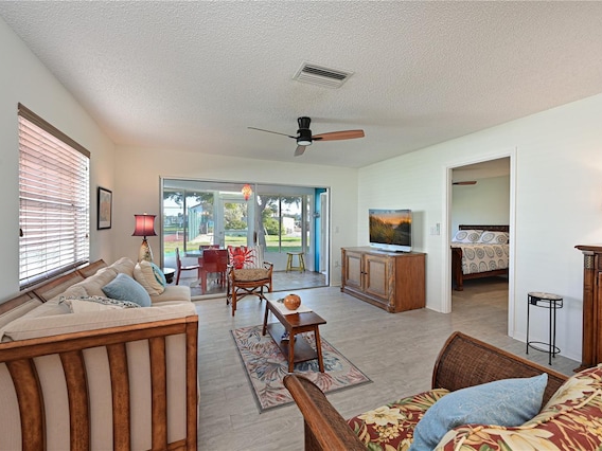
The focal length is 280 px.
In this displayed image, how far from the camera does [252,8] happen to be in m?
1.55

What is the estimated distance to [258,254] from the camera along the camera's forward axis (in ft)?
16.3

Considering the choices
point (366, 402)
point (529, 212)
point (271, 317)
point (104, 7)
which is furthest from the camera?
point (271, 317)

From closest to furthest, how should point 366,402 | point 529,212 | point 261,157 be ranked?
point 366,402
point 529,212
point 261,157

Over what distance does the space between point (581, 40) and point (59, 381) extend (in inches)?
139

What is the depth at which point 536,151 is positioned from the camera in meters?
2.96

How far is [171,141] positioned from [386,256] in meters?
3.71

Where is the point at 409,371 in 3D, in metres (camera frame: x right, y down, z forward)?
(0.99, 1.32, 2.50)

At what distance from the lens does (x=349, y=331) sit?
3418mm

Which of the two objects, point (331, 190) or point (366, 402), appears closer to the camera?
point (366, 402)

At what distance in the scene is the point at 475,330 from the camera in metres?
3.42

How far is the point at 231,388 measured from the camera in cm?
231

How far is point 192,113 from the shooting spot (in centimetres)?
310

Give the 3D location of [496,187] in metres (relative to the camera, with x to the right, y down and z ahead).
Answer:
(4.98, -0.96, 6.89)

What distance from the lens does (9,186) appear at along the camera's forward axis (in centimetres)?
176

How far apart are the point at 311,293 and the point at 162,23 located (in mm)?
4495

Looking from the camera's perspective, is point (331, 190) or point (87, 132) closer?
point (87, 132)

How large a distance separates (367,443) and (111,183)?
468 cm

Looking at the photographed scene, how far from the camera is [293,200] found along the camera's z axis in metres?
7.13

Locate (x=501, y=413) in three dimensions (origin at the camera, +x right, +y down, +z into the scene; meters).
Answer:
(0.57, 0.53, 0.77)

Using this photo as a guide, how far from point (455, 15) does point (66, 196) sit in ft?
11.0

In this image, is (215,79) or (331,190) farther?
(331,190)

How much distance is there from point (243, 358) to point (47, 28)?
2.89m
